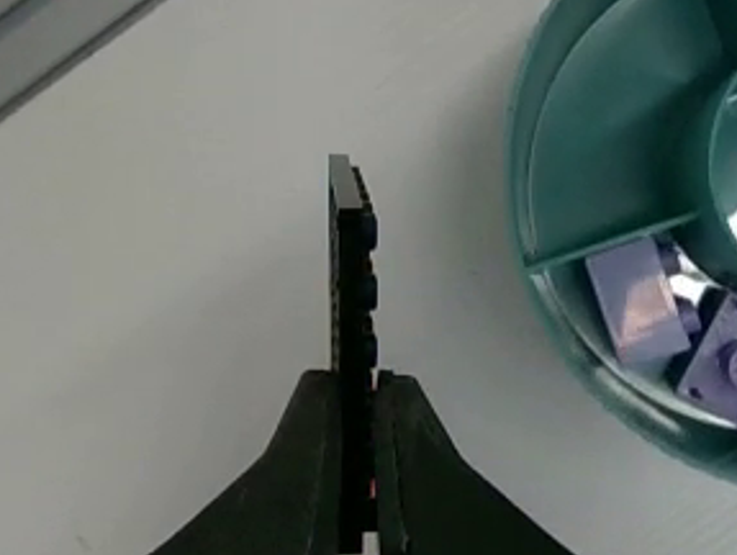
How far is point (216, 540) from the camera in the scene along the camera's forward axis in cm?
8.6

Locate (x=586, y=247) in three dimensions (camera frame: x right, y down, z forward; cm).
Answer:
(5.1, -0.7, 23.4)

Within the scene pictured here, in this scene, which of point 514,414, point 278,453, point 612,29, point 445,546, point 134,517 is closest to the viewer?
point 445,546

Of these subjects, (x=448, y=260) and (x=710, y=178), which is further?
(x=448, y=260)

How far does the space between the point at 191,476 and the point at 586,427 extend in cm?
13.6

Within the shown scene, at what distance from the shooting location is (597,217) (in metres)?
0.301

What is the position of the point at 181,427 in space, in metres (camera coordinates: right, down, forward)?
(-0.065, 0.052, 0.354)

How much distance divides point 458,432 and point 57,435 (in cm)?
14.3

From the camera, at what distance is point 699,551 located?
0.321 m

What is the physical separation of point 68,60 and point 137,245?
2.98 inches

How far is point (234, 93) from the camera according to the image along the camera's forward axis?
34.8 cm

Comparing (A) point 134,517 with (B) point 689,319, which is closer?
(B) point 689,319

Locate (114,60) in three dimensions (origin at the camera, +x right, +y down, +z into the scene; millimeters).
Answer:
(-90, -77, 357)

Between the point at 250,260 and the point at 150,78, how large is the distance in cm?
7.4

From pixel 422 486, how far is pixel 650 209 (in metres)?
0.217

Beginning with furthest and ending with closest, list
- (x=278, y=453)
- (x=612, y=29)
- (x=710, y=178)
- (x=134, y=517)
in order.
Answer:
(x=134, y=517) > (x=612, y=29) > (x=710, y=178) > (x=278, y=453)

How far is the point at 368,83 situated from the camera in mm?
339

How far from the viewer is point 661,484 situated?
323mm

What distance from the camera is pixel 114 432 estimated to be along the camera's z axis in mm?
359

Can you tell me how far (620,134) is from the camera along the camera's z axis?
30.0 cm

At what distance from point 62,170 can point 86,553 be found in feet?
0.447

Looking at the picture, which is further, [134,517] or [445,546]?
[134,517]

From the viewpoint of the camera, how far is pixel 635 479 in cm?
32.5
